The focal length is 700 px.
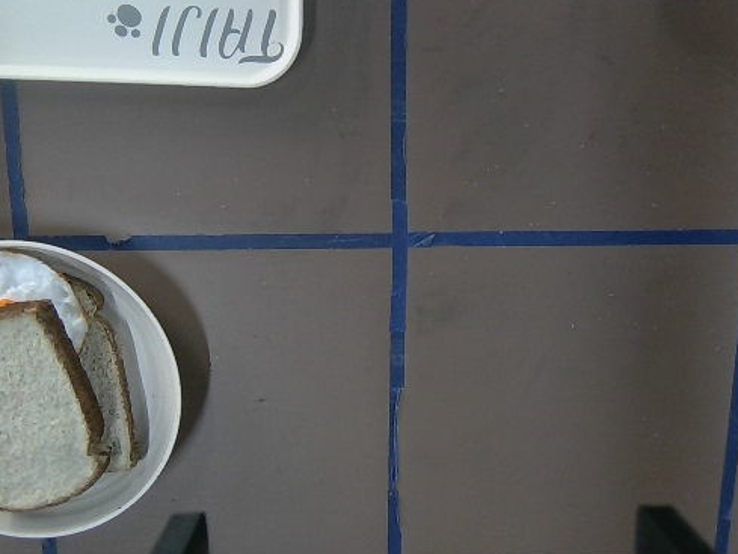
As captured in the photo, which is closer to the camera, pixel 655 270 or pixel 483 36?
pixel 483 36

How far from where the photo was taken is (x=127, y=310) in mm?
460

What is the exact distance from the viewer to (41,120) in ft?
1.436

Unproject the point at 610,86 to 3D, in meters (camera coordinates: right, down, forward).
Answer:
(0.153, -0.120, 0.444)

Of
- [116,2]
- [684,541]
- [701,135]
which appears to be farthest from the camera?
[701,135]

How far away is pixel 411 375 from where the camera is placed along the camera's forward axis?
0.477m

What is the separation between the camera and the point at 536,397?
483 millimetres

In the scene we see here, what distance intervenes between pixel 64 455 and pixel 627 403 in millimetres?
374

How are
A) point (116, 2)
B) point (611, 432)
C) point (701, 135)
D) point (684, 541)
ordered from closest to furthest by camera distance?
point (684, 541), point (116, 2), point (701, 135), point (611, 432)

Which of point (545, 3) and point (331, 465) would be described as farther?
point (331, 465)

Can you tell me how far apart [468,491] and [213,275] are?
23.2 centimetres

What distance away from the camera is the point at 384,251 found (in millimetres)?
460

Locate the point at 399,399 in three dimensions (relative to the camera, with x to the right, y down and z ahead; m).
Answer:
(0.021, 0.084, 0.481)

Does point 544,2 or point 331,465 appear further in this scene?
point 331,465

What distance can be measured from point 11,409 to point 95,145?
0.565ft

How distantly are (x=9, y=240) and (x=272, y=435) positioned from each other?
20.9 centimetres

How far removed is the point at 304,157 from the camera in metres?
0.447

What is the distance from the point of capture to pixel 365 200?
17.84 inches

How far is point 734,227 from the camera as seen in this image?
46.4 cm

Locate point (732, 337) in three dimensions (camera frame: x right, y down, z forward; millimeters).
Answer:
(248, 41, 479)

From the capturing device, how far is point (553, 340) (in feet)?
1.560

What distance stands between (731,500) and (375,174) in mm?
345

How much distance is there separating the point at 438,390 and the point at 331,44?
0.777ft
